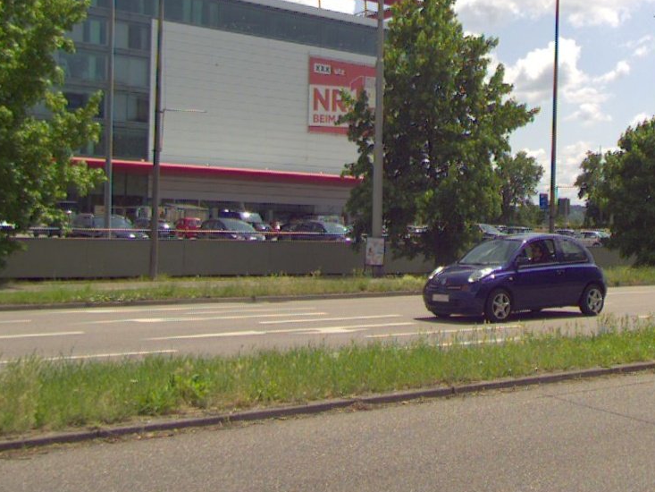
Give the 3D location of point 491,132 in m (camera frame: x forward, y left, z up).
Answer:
(29.63, -5.62, 3.71)

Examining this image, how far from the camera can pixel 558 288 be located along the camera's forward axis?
53.1 ft

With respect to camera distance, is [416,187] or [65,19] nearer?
[65,19]

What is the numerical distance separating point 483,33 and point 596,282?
55.3ft

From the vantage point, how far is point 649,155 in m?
38.1

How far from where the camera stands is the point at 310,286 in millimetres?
22494

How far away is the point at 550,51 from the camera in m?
34.4

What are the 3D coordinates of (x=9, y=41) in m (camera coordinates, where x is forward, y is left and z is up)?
(24.60, 8.73, 5.43)

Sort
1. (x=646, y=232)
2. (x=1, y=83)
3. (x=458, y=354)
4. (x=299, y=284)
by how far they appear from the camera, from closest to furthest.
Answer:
(x=458, y=354) < (x=299, y=284) < (x=1, y=83) < (x=646, y=232)

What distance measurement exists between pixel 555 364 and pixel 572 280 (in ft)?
27.8

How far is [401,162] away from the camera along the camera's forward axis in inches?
1267

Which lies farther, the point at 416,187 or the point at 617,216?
the point at 617,216

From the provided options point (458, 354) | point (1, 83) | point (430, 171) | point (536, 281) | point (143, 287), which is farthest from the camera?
point (430, 171)

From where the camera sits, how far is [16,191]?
24542 millimetres

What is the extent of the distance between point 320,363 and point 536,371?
211cm

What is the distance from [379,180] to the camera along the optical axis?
98.0 feet

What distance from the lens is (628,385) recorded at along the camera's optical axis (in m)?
7.65

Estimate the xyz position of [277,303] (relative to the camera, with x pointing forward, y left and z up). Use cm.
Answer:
(1789, 98, -111)

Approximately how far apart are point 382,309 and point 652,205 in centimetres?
2577

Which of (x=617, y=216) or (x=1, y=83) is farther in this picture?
(x=617, y=216)

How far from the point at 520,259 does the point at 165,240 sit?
1904 centimetres

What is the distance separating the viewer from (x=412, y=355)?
8048 millimetres

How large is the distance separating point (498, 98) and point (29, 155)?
1573cm
